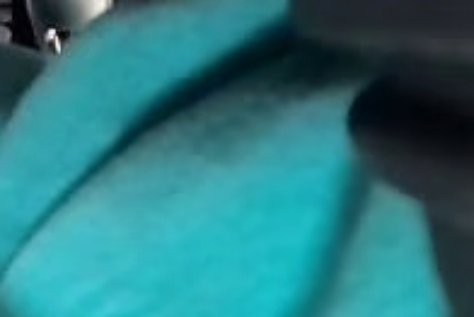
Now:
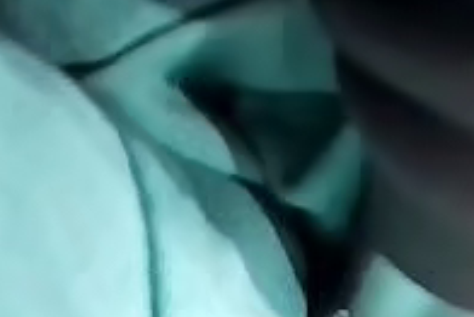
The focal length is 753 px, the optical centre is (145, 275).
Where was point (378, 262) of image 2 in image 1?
moved
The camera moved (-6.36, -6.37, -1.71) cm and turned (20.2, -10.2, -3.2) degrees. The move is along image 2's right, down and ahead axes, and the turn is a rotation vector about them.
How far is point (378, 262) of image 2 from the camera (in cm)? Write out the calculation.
In image 1: it moved, so can't triangulate
Depth by eye: about 7.4 cm
